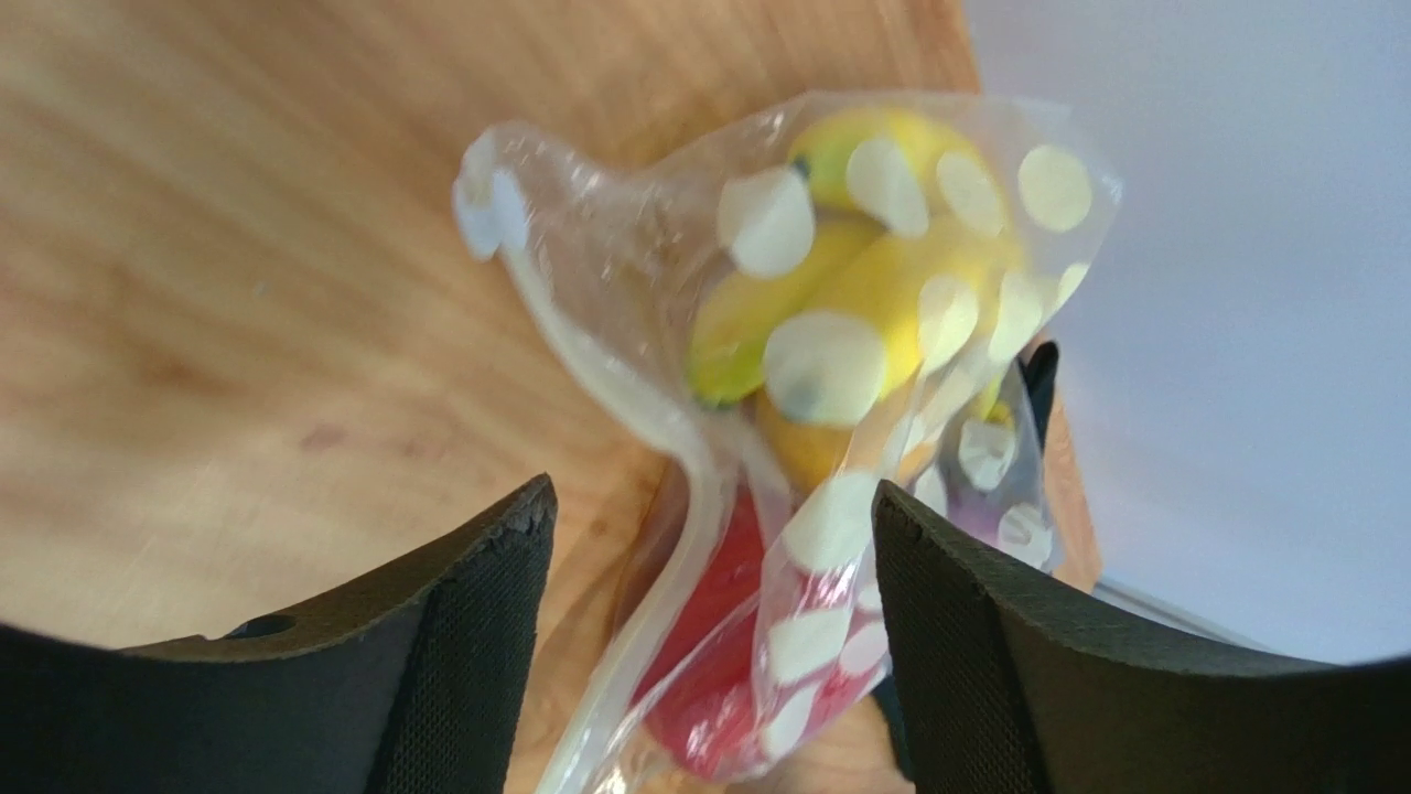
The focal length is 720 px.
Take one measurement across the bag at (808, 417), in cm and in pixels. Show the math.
Real size ≈ 18.8 cm
Endpoints: (778, 107), (837, 713)
Size in pixels = √((837 − 778)² + (713 − 107)²) = 609 px
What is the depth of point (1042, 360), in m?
0.45
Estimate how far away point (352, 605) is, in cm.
8.2
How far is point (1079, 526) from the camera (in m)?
0.74
